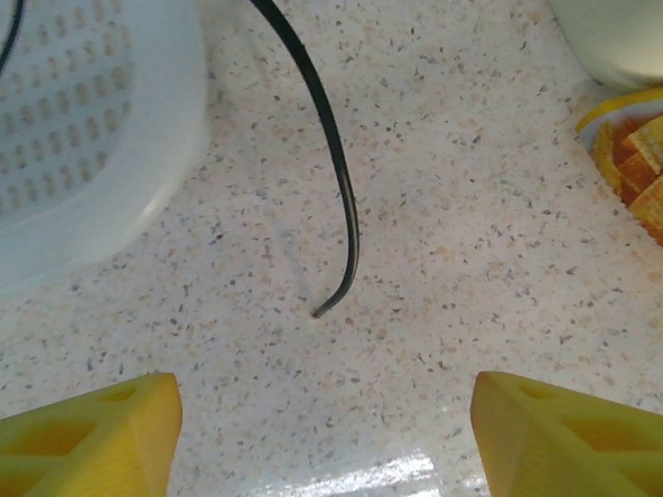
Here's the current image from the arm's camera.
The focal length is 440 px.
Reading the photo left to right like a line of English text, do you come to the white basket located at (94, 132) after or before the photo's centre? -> Before
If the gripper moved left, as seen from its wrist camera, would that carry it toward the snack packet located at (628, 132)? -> No
